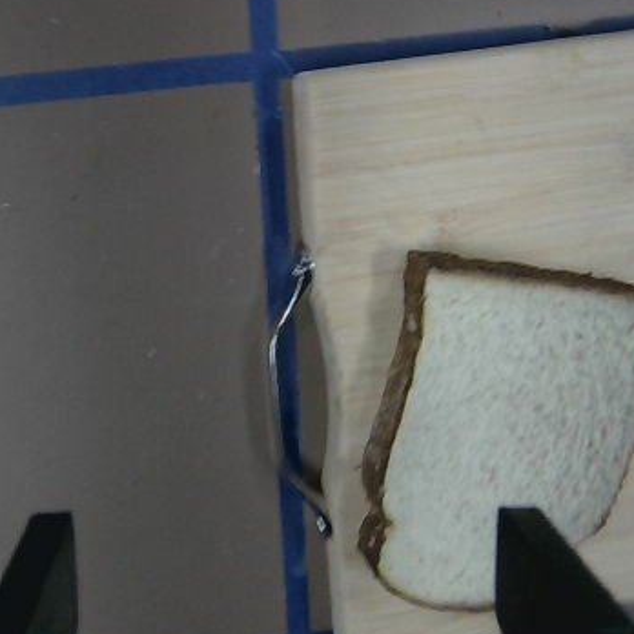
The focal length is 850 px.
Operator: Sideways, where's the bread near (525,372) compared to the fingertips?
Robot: 0.100 m right.
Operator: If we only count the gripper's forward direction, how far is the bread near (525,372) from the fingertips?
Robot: Roughly 0.149 m.
